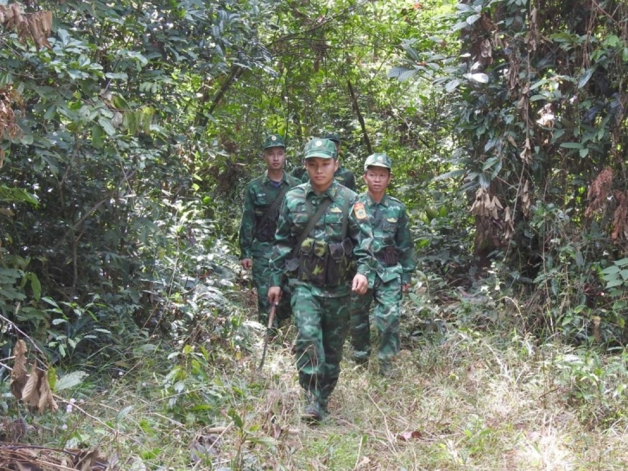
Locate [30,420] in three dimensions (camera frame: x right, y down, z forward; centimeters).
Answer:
(-153, 100, 426)

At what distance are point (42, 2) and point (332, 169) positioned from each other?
211 cm

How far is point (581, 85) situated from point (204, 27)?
3.02 metres

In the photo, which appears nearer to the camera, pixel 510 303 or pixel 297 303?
pixel 297 303

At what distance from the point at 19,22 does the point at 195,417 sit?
2.27 m

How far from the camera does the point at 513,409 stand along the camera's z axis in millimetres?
5073

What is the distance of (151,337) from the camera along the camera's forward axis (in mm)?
5806

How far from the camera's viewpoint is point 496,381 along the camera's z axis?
5507 mm

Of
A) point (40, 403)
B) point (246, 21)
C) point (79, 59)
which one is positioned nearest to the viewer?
point (40, 403)

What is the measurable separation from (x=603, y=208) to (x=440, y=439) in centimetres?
277

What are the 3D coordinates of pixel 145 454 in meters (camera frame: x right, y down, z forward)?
(-0.85, 1.10, 3.95)

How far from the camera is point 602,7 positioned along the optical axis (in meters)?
6.42

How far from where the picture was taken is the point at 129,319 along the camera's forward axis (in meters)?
5.96

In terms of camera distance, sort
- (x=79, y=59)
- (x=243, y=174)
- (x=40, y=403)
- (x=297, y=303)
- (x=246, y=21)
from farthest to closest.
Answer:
1. (x=243, y=174)
2. (x=246, y=21)
3. (x=297, y=303)
4. (x=79, y=59)
5. (x=40, y=403)

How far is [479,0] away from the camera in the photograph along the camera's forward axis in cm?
684

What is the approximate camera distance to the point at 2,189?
4100mm

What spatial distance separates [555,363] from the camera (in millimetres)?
5388

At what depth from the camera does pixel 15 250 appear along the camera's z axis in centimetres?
543

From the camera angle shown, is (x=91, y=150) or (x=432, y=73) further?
(x=432, y=73)

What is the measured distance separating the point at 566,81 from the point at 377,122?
5.12 m

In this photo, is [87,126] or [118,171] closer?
[87,126]

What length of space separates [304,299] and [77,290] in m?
1.86

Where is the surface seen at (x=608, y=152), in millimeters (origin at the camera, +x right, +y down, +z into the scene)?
(2522, -707, 6736)
